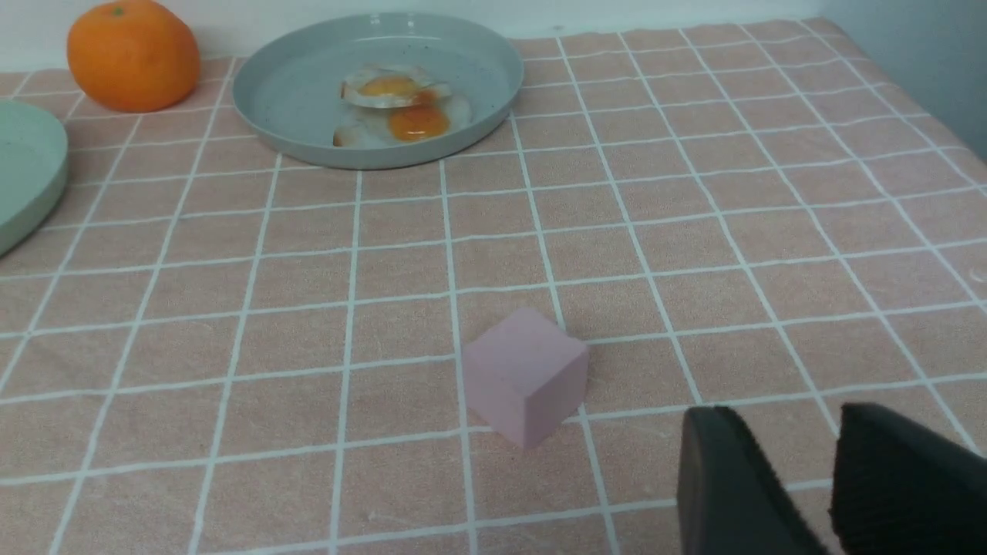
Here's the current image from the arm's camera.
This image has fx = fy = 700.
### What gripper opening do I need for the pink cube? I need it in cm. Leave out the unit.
4.8

